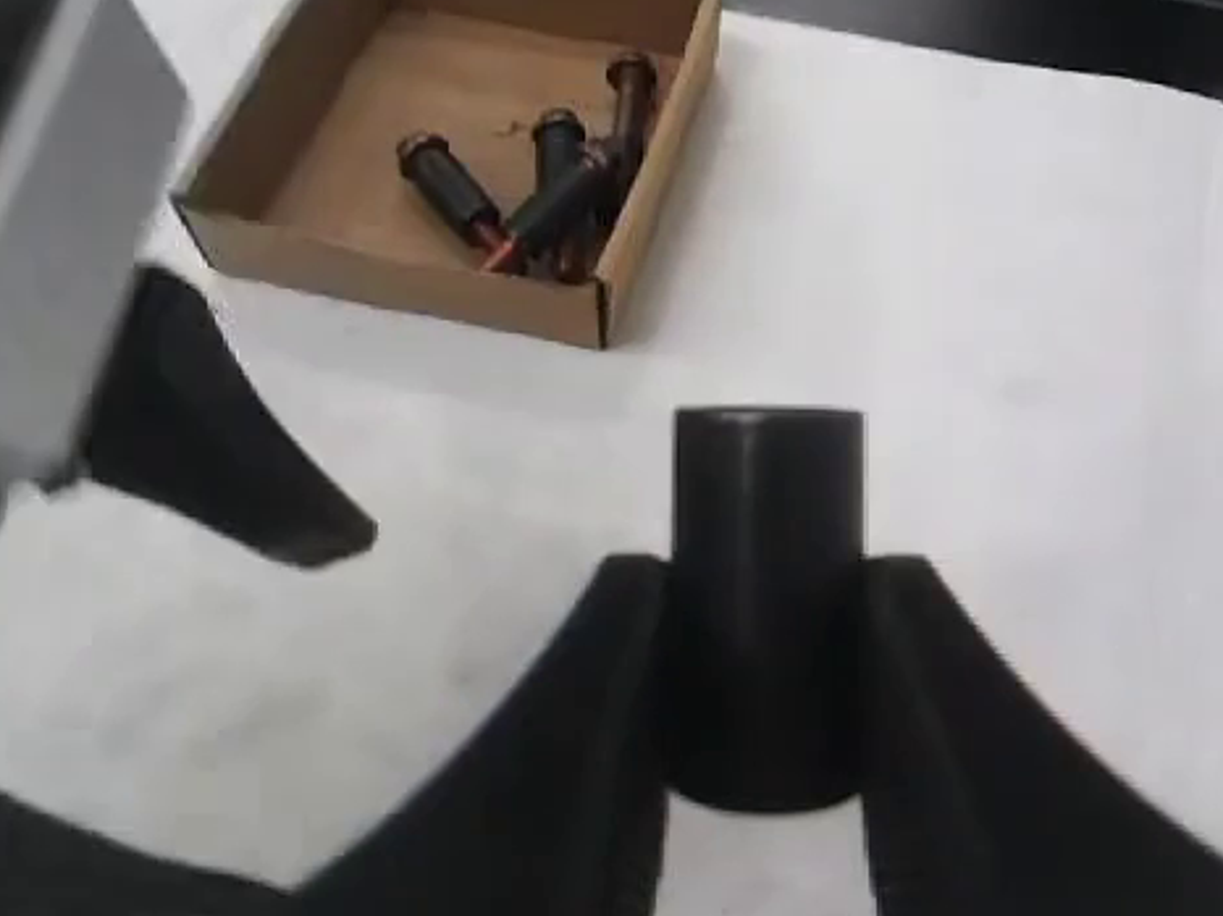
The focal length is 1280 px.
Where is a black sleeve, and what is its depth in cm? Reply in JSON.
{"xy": [765, 484], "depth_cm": 11.0}
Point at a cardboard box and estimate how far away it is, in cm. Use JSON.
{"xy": [400, 271], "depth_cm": 43.3}
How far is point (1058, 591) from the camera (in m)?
0.398
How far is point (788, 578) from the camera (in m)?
0.108
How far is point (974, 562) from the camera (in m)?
0.403
